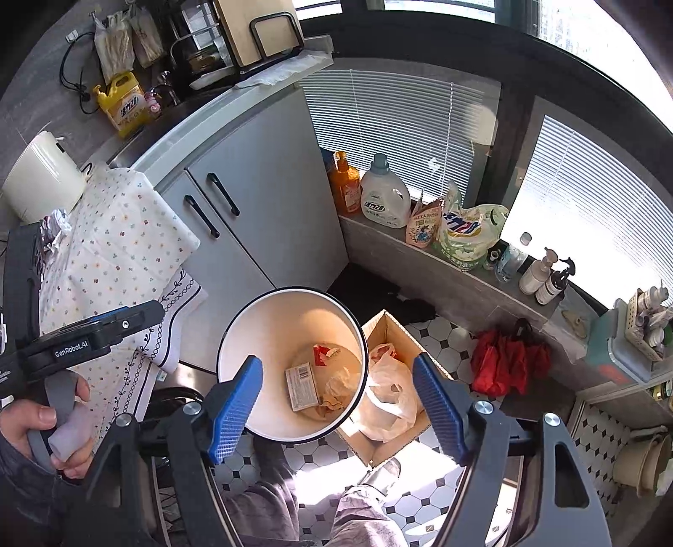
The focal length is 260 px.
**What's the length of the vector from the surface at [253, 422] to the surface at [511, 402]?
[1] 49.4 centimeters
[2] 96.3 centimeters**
2

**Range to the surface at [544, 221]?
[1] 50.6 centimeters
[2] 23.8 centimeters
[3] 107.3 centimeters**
1

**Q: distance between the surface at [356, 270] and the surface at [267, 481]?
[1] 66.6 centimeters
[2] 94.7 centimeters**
2

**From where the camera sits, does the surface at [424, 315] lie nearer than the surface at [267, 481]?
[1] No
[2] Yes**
1

